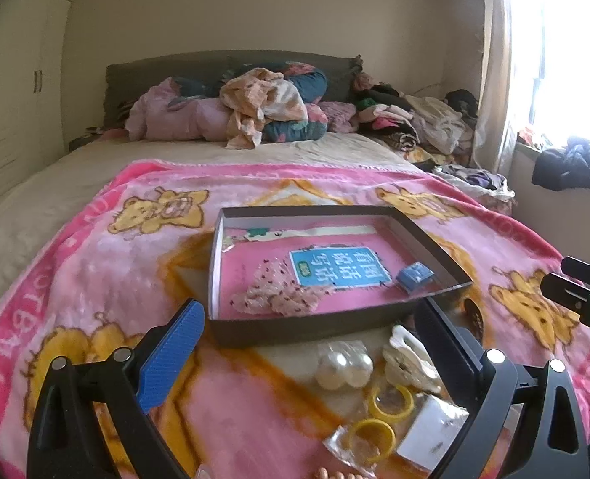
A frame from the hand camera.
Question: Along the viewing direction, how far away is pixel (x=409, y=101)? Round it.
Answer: 5 feet.

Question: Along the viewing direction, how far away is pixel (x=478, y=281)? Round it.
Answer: 1 foot.

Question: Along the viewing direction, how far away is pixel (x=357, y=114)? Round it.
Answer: 5 feet.

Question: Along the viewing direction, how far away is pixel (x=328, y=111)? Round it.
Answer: 5 feet.

